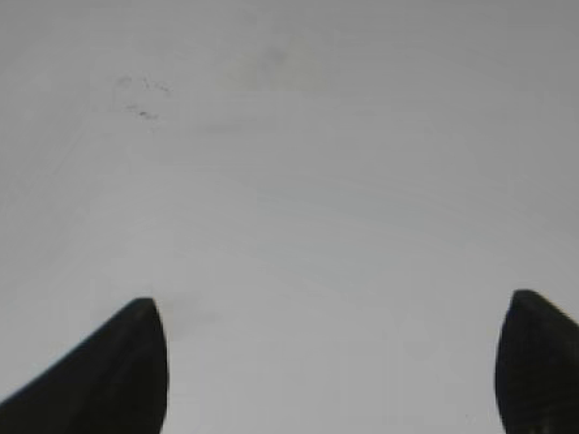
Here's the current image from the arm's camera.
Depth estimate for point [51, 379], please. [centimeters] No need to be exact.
About 9 cm
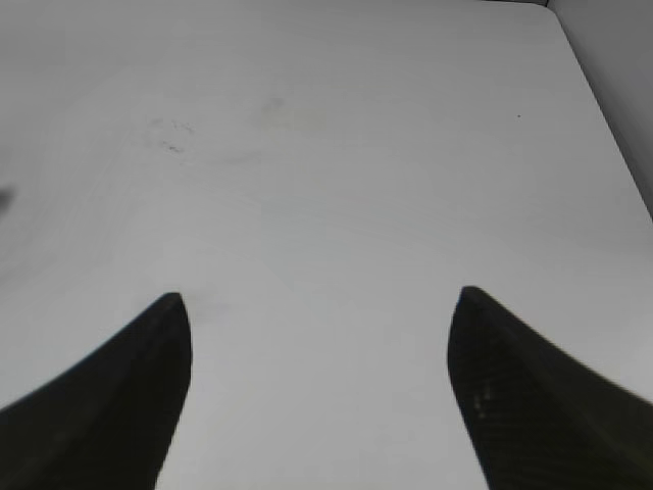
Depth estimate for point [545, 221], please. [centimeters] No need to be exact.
About 40 cm
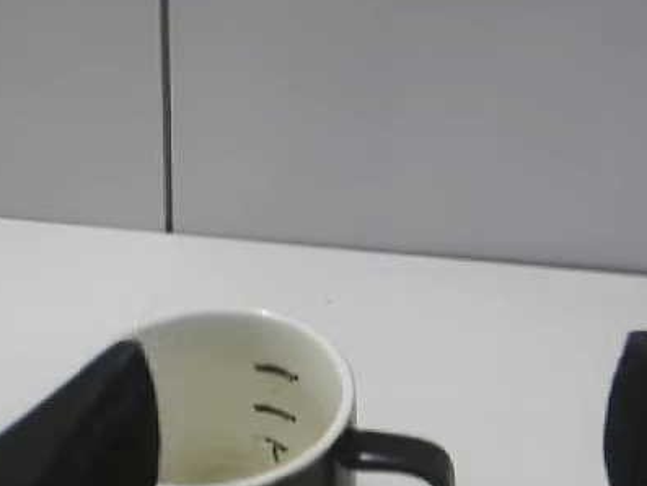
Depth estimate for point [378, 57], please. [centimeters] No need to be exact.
About 41 cm
